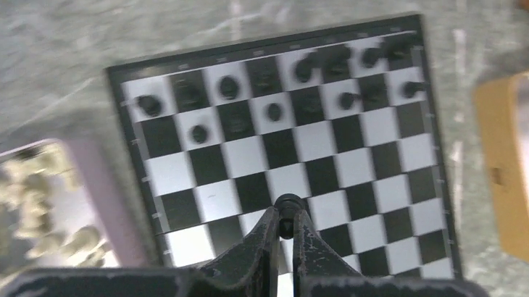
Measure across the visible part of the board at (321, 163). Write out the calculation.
Physical span ≈ 27.5 cm
Endpoints: (142, 193), (439, 144)
Span in the image = √((439 - 142)² + (193 - 144)²) = 301 px
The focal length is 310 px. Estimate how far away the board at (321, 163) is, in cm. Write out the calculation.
Depth = focal length × physical span / span in the image = 310 × 27.5 / 301 = 28.3 cm
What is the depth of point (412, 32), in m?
0.288
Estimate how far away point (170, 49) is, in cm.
27.0
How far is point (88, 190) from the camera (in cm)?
22.4
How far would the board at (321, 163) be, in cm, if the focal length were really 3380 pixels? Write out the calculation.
Depth = focal length × physical span / span in the image = 3380 × 27.5 / 301 = 308.8 cm
